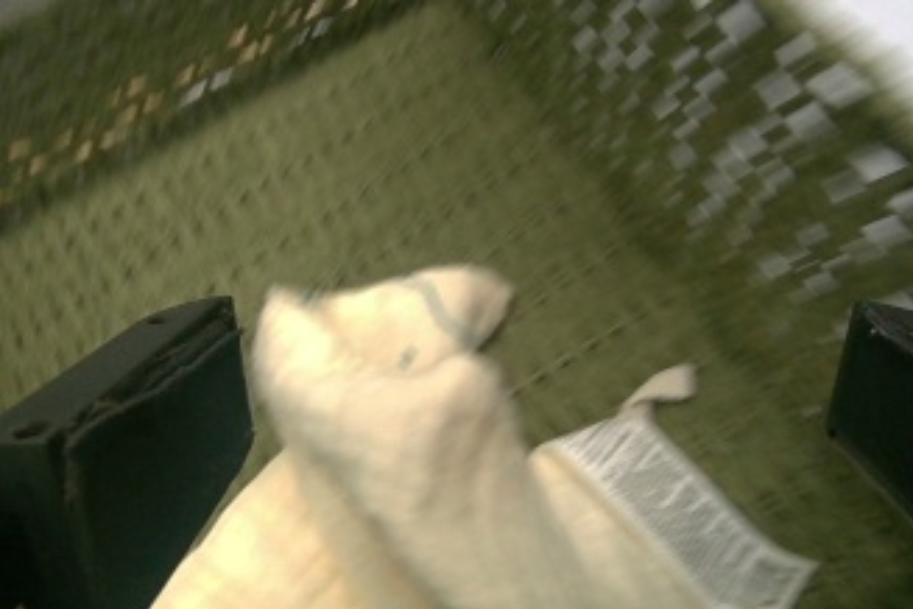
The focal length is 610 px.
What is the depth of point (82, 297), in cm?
23.4
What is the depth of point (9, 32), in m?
0.200
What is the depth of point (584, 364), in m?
0.208
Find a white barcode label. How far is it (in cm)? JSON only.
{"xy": [749, 576], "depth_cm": 18.2}
